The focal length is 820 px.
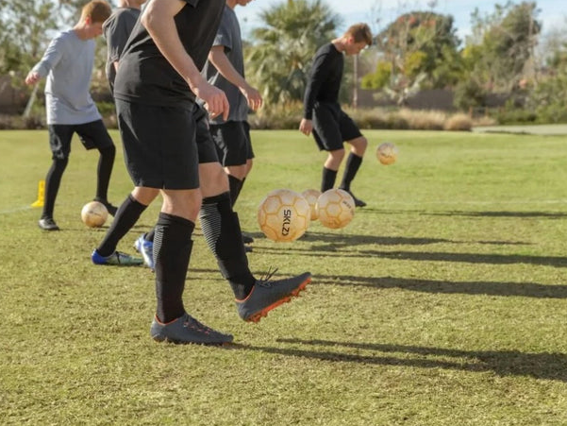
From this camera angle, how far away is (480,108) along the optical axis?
58.0 meters

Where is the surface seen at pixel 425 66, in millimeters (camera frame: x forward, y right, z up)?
(71072, 12250, 12662)

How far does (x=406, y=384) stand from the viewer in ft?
11.1

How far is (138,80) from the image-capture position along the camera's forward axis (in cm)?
382

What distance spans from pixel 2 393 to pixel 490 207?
7402 mm

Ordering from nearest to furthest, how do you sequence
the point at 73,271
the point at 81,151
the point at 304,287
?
the point at 304,287 < the point at 73,271 < the point at 81,151

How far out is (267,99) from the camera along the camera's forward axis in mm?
44833

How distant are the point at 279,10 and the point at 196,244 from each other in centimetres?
4350

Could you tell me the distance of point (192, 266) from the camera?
6.18 metres

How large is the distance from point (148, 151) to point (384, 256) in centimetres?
317

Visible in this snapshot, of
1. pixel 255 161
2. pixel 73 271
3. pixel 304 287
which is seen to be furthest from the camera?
pixel 255 161

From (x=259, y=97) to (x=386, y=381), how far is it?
2138mm

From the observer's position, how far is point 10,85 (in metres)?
58.2

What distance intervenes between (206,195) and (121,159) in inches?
627

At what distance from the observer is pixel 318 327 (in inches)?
171

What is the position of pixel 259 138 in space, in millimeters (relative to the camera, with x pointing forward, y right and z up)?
(29720, -859, 2711)

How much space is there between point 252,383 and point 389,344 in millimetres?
881

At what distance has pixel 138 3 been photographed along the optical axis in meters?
6.13

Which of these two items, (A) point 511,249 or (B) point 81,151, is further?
(B) point 81,151

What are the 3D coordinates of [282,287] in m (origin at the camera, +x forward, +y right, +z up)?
(4.17, 0.00, -0.38)

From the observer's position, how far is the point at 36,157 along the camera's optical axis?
20883 millimetres

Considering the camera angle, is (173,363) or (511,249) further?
(511,249)
